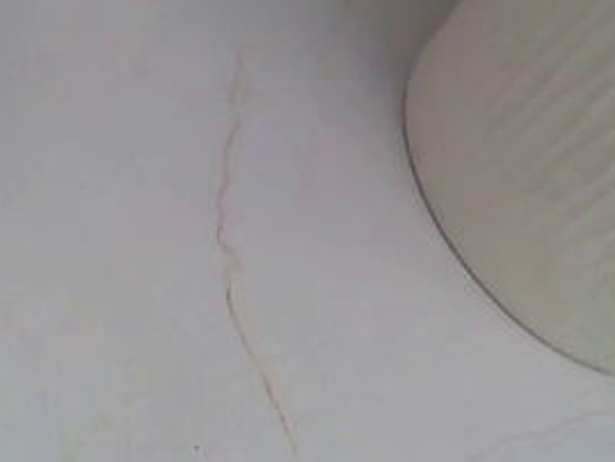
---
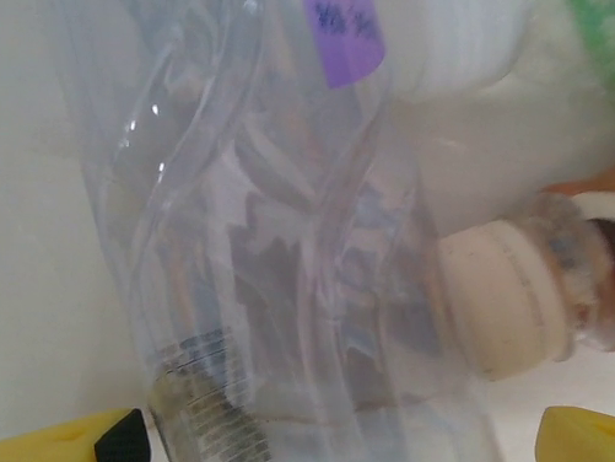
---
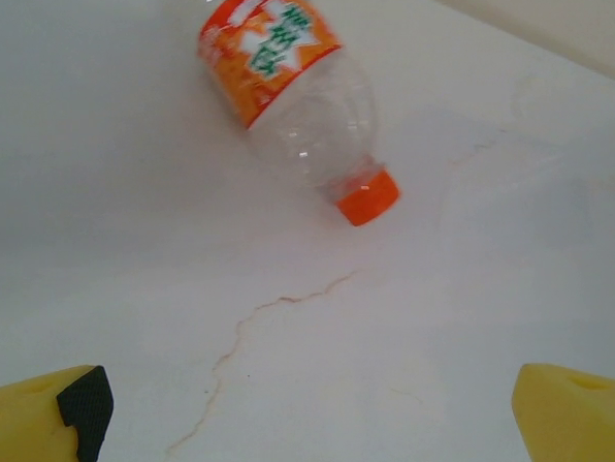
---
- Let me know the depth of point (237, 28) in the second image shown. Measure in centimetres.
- Its depth is about 11.4 cm.
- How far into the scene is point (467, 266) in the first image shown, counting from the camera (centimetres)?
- The depth is 41.8 cm.
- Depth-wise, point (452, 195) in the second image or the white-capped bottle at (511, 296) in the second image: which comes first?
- The closer one is the white-capped bottle at (511, 296) in the second image.
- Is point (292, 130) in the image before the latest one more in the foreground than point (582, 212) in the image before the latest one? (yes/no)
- no
